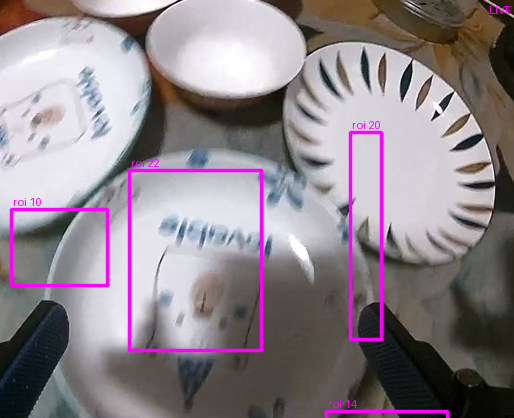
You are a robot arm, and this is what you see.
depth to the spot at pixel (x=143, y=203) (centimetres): 21.0
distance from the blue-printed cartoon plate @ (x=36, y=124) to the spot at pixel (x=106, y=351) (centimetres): 17.5
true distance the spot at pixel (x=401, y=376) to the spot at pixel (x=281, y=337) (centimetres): 13.0
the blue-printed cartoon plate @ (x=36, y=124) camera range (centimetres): 22.5
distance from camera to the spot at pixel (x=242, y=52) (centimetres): 26.7
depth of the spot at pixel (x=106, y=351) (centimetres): 17.9
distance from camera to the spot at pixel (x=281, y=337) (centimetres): 20.6
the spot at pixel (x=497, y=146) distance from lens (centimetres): 32.3
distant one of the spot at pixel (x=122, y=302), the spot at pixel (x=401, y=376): spot at pixel (x=122, y=302)
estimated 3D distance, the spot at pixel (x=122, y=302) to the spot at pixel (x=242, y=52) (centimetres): 20.9
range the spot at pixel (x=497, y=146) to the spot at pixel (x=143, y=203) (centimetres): 36.6
